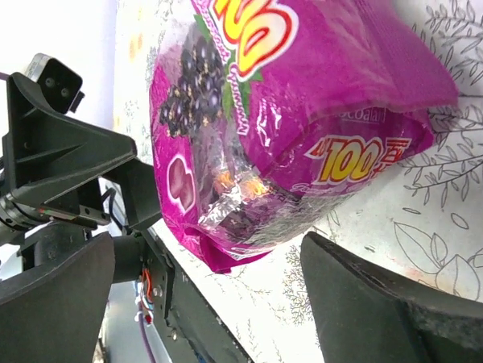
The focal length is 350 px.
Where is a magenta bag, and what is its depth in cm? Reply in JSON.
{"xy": [299, 82], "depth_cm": 10.5}
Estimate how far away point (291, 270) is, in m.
0.22
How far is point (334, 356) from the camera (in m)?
0.11
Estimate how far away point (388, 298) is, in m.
0.08
